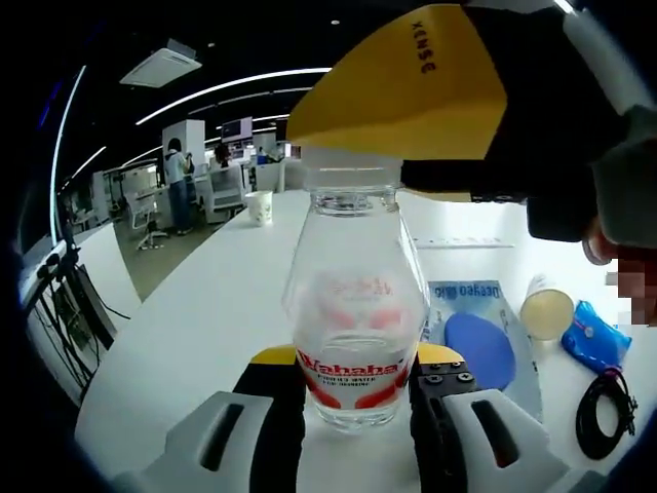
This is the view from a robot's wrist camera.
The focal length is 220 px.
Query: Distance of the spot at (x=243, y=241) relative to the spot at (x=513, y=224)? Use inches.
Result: 31.9
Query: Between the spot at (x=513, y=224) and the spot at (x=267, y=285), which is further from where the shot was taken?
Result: spot at (x=513, y=224)
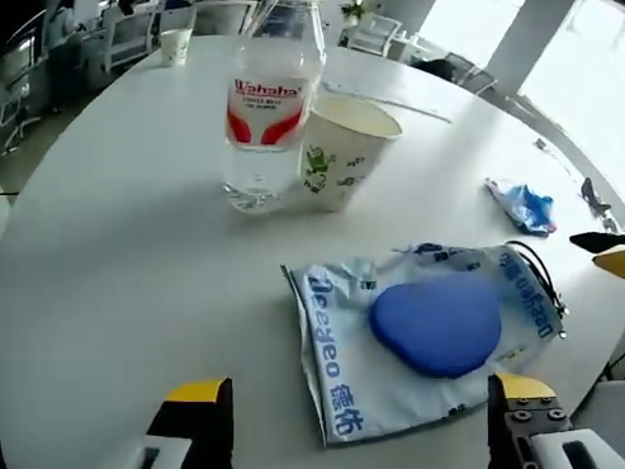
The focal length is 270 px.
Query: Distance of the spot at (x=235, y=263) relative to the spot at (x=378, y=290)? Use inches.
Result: 3.9
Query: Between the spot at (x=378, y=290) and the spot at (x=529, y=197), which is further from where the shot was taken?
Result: spot at (x=529, y=197)
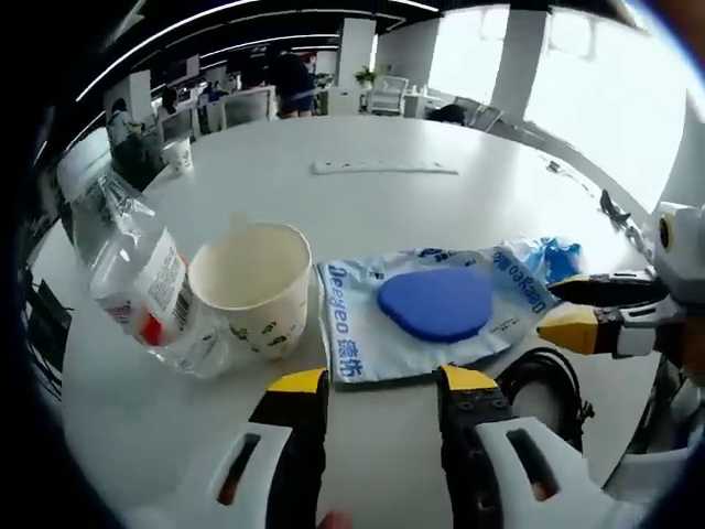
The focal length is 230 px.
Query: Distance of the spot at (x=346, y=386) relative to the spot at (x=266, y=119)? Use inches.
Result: 76.8
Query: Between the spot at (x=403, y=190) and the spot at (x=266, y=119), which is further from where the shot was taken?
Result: spot at (x=266, y=119)
